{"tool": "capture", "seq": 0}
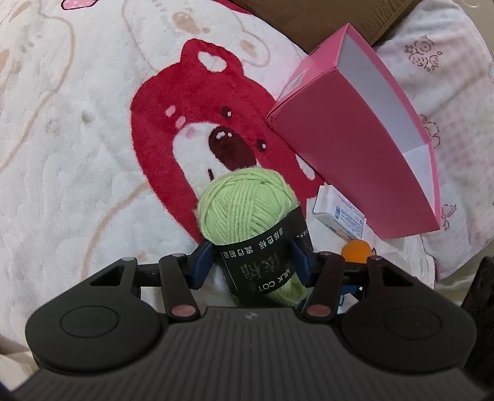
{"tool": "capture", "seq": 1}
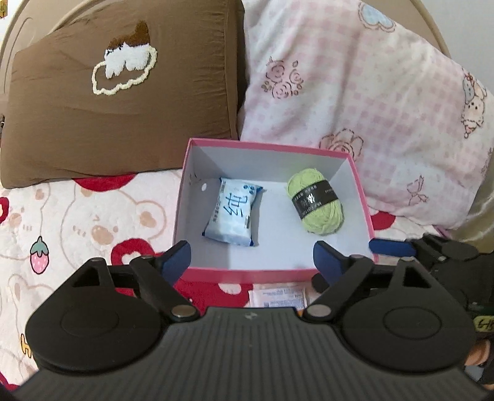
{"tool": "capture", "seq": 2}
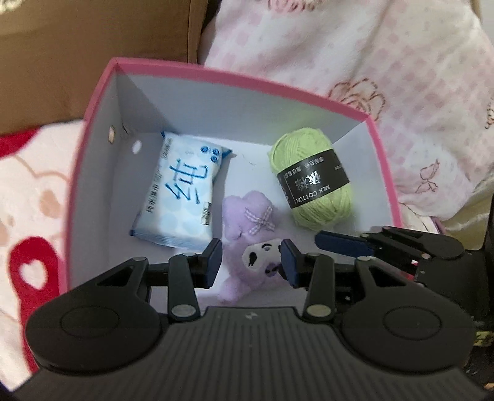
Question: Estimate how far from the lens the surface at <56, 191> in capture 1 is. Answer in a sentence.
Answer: The depth of the surface at <56, 191> in capture 1 is 37.3 centimeters.

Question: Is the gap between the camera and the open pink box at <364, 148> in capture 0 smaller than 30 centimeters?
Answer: yes

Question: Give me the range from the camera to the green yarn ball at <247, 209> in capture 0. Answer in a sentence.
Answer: The green yarn ball at <247, 209> in capture 0 has a depth from the camera of 14.1 centimeters.

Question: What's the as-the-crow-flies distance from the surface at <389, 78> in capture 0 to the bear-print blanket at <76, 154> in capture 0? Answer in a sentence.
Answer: The Euclidean distance from the surface at <389, 78> in capture 0 to the bear-print blanket at <76, 154> in capture 0 measures 43.4 centimeters.

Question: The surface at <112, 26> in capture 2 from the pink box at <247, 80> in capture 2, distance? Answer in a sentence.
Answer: As the crow flies, the surface at <112, 26> in capture 2 to the pink box at <247, 80> in capture 2 is 14.4 centimeters.

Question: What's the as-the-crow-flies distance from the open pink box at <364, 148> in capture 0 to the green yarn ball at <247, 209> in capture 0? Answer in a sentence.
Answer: Taking depth into account, the open pink box at <364, 148> in capture 0 and the green yarn ball at <247, 209> in capture 0 are 15.4 centimeters apart.

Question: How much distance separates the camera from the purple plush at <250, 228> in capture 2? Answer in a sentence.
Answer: The distance between the lens and the purple plush at <250, 228> in capture 2 is 22.4 centimeters.

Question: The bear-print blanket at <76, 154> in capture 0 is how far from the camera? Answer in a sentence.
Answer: The bear-print blanket at <76, 154> in capture 0 has a depth from the camera of 13.4 centimeters.

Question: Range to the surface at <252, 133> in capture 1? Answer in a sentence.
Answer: The distance between the lens and the surface at <252, 133> in capture 1 is 42.4 centimeters.

